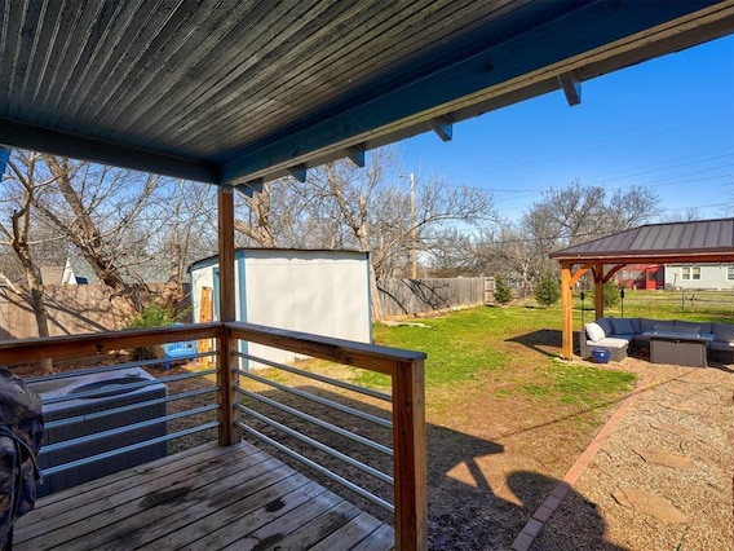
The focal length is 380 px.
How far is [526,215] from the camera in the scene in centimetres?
1997

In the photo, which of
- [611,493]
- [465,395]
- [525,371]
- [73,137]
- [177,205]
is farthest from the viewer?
[177,205]

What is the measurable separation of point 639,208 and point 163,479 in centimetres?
2242

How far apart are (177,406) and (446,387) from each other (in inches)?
146

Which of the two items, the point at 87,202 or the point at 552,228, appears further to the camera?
the point at 552,228

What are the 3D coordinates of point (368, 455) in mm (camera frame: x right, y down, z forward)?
(20, 1696, 3615)

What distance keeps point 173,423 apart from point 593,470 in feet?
13.9

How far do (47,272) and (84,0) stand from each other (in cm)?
1467

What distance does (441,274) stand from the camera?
19.6 metres

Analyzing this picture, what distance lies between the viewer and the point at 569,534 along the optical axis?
244 cm

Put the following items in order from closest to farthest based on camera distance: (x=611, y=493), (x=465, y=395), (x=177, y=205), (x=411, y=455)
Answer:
(x=411, y=455), (x=611, y=493), (x=465, y=395), (x=177, y=205)

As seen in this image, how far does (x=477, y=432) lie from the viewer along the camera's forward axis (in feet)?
13.4

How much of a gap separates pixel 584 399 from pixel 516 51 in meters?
5.01

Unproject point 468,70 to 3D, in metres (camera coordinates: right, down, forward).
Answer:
(0.42, -0.84, 1.58)

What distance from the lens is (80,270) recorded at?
1284cm

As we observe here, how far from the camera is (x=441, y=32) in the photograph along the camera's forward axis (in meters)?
1.45

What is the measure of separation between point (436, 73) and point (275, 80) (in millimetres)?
747

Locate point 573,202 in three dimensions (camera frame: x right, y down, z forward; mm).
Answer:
(10356, -3665, 19206)

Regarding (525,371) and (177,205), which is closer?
(525,371)

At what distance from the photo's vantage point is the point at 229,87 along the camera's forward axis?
73.6 inches

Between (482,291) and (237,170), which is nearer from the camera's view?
(237,170)

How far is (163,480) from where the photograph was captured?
92.2 inches

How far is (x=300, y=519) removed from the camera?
78.4 inches
